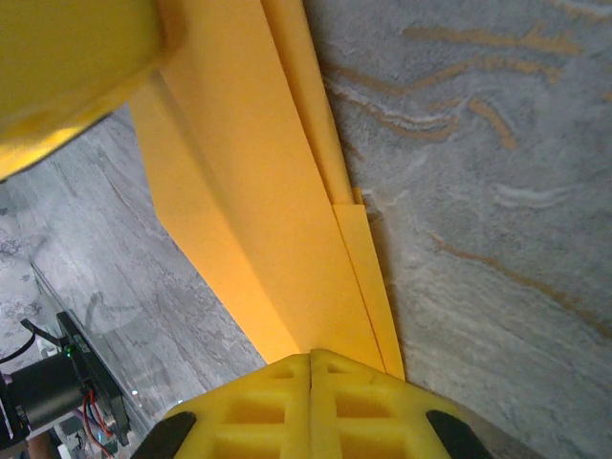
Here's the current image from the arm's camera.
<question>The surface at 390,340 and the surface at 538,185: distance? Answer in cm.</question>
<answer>approximately 4.0 cm</answer>
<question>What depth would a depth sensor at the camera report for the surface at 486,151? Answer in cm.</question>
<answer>approximately 5.2 cm</answer>
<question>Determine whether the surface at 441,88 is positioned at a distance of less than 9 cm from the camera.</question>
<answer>yep</answer>
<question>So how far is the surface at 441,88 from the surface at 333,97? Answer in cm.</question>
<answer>approximately 2.1 cm</answer>
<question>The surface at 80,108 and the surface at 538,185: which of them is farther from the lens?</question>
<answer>the surface at 80,108</answer>
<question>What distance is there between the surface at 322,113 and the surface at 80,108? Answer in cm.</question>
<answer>approximately 5.1 cm</answer>
